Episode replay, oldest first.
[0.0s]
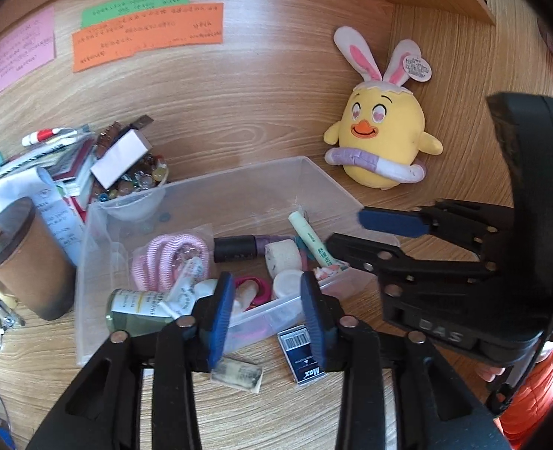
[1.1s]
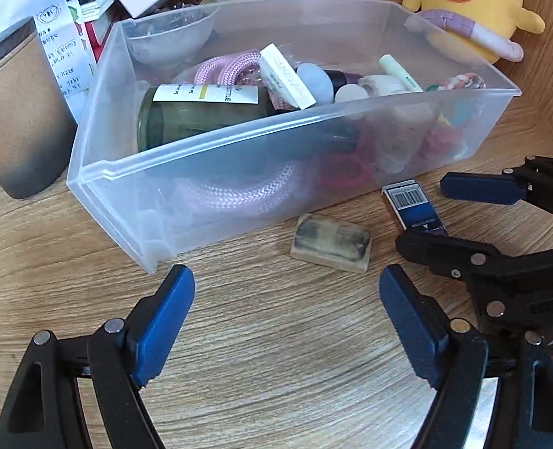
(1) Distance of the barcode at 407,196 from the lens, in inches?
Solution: About 6 in from the camera.
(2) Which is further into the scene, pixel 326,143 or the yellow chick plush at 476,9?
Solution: the yellow chick plush at 476,9
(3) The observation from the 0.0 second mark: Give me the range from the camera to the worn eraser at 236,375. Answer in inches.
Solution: Maybe 6 in.
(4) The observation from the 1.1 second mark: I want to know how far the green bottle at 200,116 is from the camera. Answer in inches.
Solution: The camera is 4 in from the green bottle at 200,116.
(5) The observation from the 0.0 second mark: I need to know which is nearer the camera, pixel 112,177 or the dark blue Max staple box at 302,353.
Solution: It looks like the dark blue Max staple box at 302,353 is nearer.
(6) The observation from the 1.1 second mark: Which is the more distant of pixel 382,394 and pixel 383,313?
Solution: Pixel 383,313 is the more distant one.
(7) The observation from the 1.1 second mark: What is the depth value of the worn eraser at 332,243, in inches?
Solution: Somewhere near 5 in.
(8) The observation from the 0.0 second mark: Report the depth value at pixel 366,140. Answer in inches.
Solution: Its depth is about 12 in.
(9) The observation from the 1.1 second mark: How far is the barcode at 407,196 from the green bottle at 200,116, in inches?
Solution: Straight line: 5 in.
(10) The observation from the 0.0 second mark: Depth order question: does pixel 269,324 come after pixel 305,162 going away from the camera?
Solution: Nope
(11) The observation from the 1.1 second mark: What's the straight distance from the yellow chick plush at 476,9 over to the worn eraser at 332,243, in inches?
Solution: Around 13 in, point to point.
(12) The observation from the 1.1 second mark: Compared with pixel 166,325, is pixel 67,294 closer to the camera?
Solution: Nope
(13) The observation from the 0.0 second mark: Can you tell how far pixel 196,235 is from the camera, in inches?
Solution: Roughly 8 in from the viewpoint.
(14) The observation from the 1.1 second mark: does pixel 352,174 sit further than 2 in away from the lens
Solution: Yep
